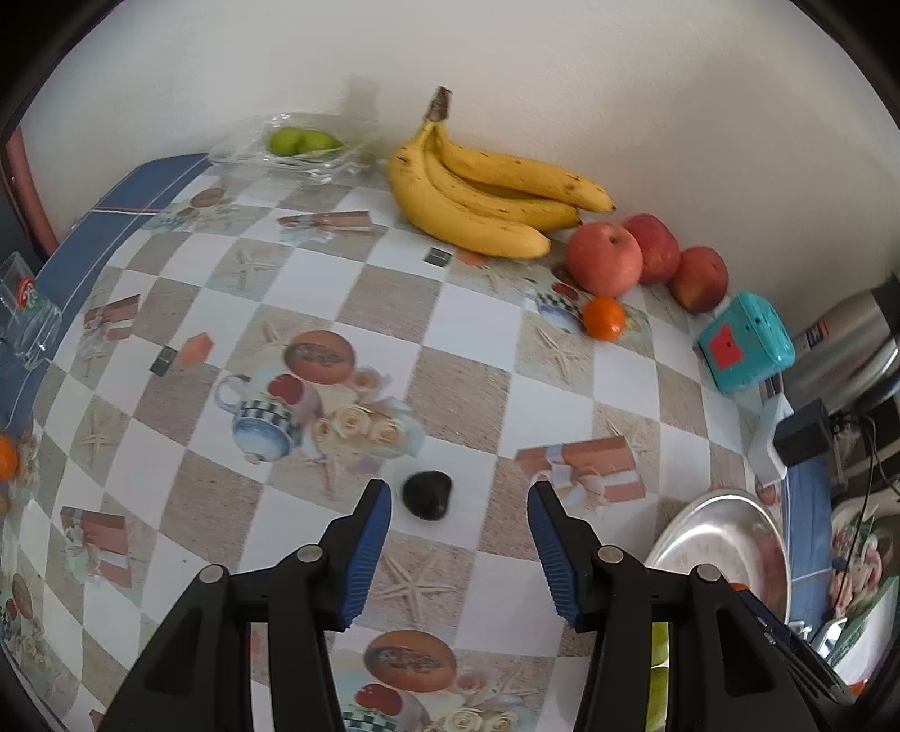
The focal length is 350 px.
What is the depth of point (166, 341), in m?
0.200
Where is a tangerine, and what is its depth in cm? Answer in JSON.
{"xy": [603, 318], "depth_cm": 24.8}
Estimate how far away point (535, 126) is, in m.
0.282
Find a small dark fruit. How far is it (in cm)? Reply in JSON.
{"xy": [426, 494], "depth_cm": 17.8}
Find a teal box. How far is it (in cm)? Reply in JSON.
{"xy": [746, 341], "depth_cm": 23.7}
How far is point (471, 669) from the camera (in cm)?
15.4
